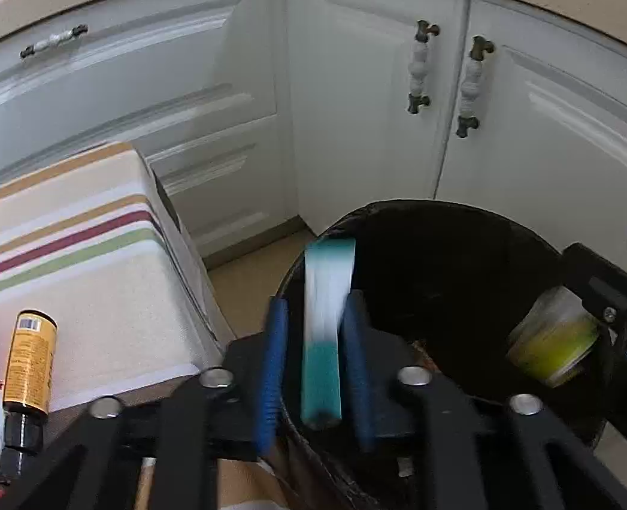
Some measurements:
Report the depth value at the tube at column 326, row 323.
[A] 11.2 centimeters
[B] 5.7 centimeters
A

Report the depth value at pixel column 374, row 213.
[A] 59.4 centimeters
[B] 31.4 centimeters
B

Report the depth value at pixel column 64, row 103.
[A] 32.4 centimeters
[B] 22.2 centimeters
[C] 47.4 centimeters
C

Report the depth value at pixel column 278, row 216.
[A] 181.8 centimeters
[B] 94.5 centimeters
B

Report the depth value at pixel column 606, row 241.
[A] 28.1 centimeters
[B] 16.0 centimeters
A

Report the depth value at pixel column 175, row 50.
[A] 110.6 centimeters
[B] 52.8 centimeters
B

